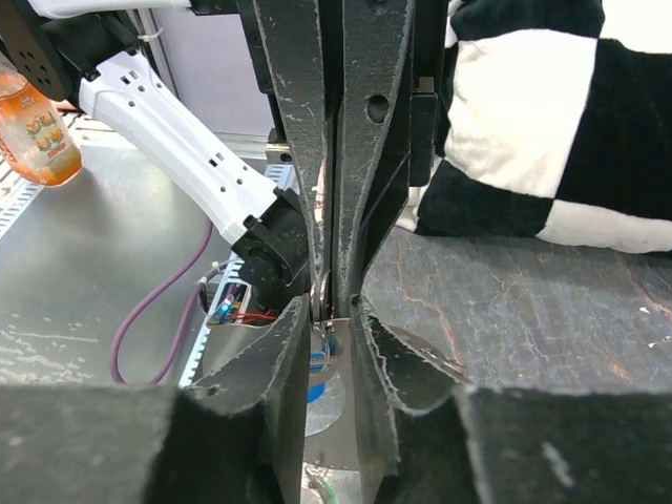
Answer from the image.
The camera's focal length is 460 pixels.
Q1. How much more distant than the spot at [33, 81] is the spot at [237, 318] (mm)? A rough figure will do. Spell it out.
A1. one hundred twenty-three millimetres

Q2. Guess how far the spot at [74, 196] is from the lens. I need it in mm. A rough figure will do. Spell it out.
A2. six hundred eighty-three millimetres

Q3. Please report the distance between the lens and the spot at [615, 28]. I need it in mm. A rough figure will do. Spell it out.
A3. four hundred twenty millimetres

